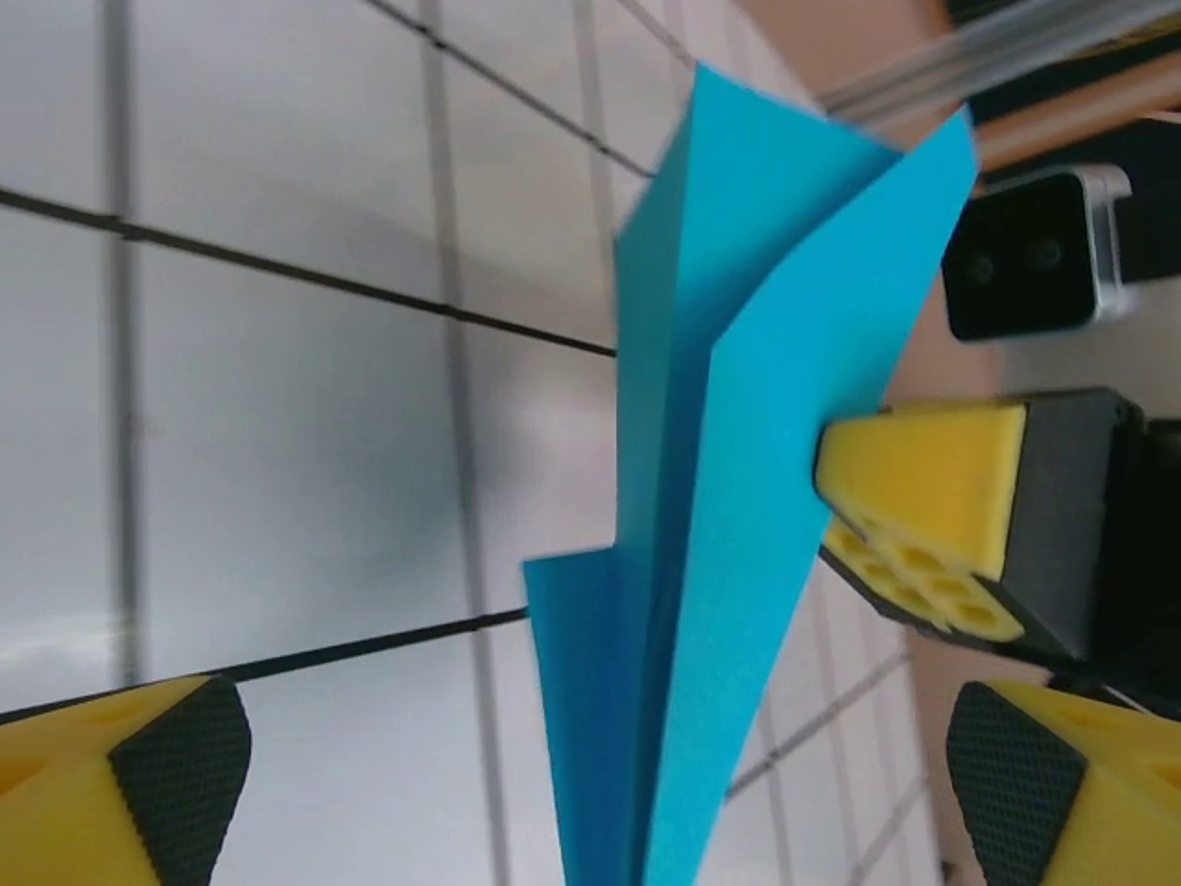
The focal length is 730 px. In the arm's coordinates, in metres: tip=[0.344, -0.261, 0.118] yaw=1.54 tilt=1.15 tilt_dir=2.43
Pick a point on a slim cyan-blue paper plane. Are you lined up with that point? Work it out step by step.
Slim cyan-blue paper plane: at (781, 244)
Going straight down, the gripper lands at: (177, 703)
Offset right in the image ≈ 0.042 m
Offset up in the image ≈ 0.087 m
Image right, in the arm's axes = (cos(yaw), sin(yaw)) = (cos(1.54), sin(1.54)) = (0.031, 1.000)
Image up, in the arm's axes = (-sin(yaw), cos(yaw)) = (-1.000, 0.031)
Move = offset right * image right + offset up * image up = 0.042 * (0.031, 1.000) + 0.087 * (-1.000, 0.031) = (-0.086, 0.045) m
Goal = tip + move = (0.344, -0.261) + (-0.086, 0.045) = (0.258, -0.216) m
Length of the move = sqrt((-0.086)^2 + 0.045^2) = 0.097 m
Lined up (within 0.02 m)? 0.097 >= 0.02, so no
